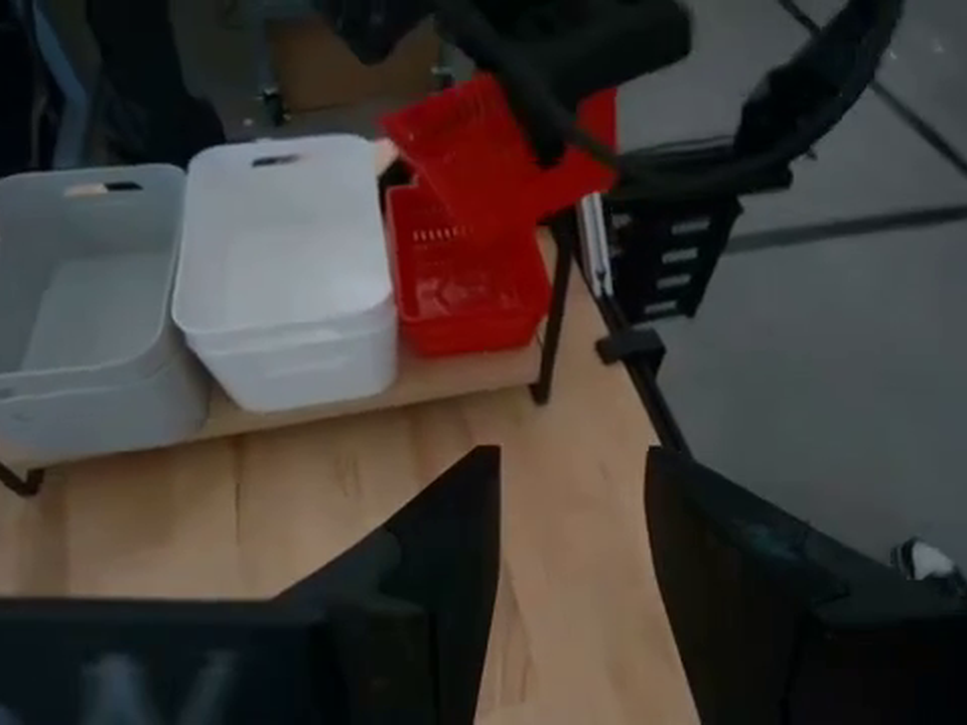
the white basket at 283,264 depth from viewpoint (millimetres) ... 526
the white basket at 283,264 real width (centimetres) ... 14.4
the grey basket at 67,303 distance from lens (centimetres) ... 51.2
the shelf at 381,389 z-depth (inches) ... 19.3
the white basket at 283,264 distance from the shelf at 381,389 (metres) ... 0.138
